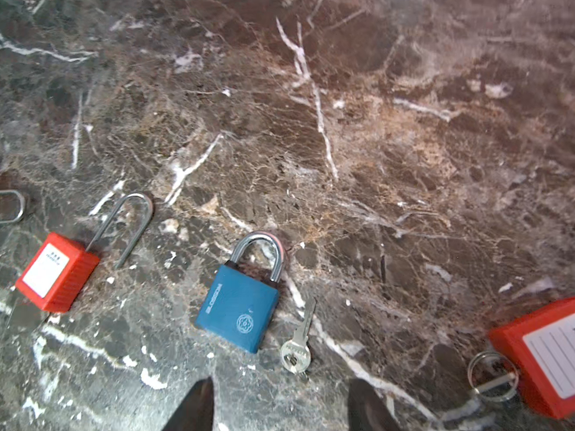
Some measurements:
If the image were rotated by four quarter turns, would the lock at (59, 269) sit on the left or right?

left

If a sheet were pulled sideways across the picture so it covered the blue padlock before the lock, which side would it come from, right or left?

right

